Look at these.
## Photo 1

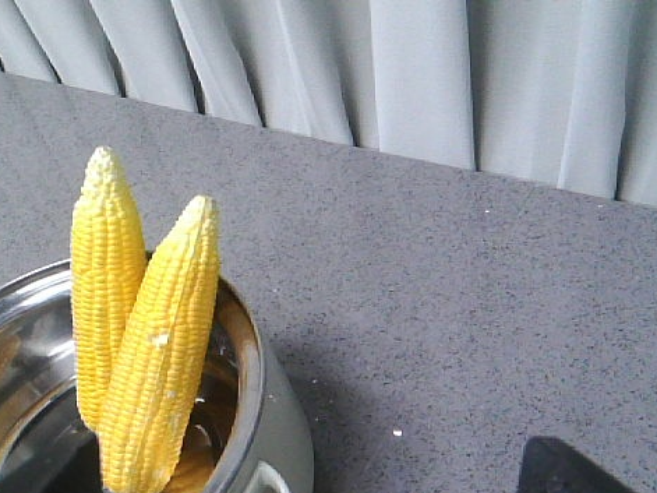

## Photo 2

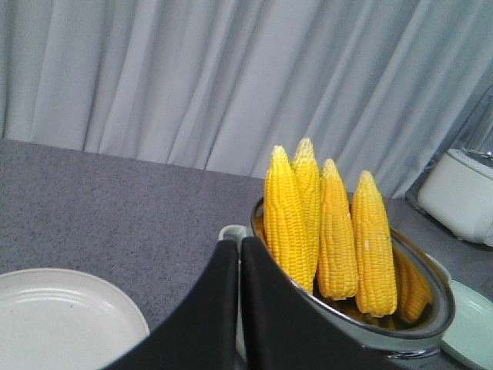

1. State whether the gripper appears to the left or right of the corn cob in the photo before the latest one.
right
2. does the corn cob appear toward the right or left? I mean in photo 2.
right
